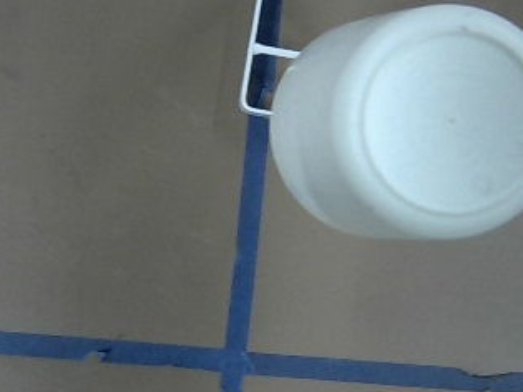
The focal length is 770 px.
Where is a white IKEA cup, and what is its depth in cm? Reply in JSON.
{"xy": [417, 143], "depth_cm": 18.3}
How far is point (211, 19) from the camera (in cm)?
33.7
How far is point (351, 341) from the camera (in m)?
0.343
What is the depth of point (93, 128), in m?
0.332
